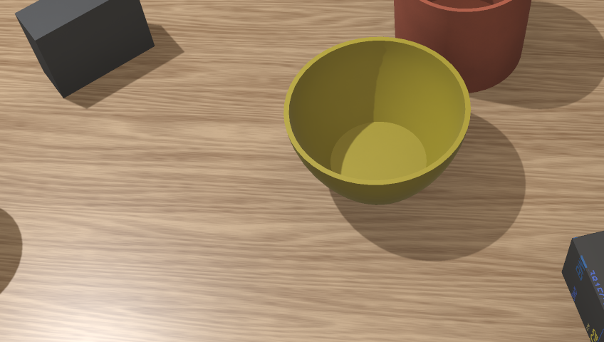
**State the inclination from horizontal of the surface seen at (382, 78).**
68 degrees

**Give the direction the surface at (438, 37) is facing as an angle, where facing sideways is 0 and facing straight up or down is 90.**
0 degrees

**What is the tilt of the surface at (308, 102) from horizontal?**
72 degrees

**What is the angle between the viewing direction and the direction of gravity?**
34 degrees

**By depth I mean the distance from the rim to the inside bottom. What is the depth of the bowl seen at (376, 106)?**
2 inches

